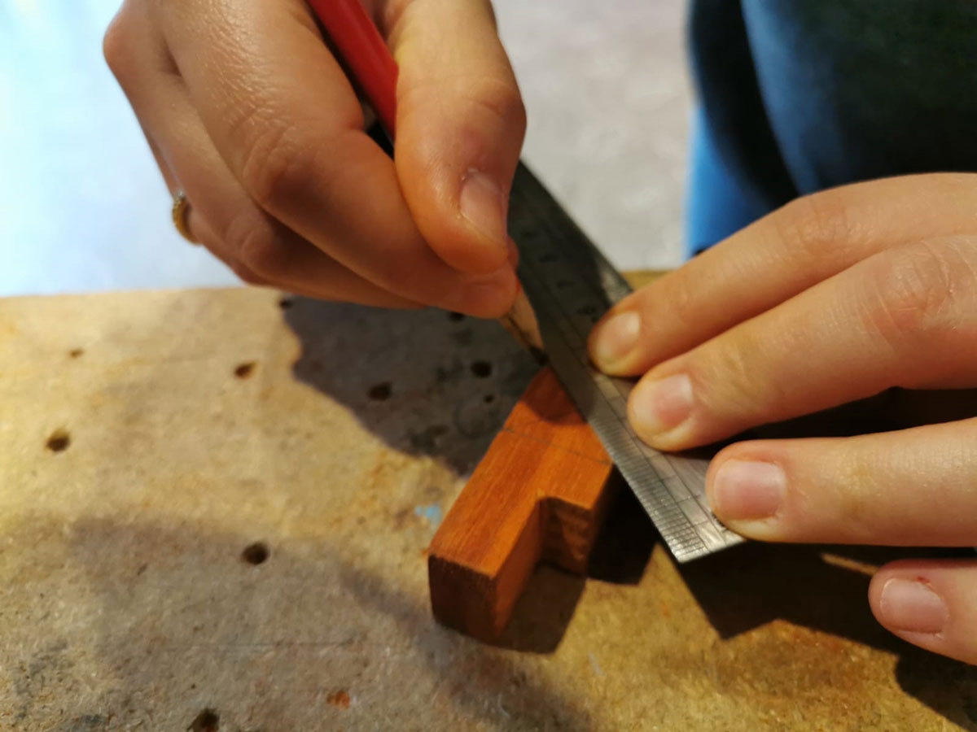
From this photo, how wide is the metal ruler?
A. 0.6cm B. 1.1cm C. 4.2cm D. 2.1cm
D.

gripper aperture needed for the orange-brown wood piece?
A. 2.2cm B. 3.4cm C. 8.2cm D. 5.3cm
A.

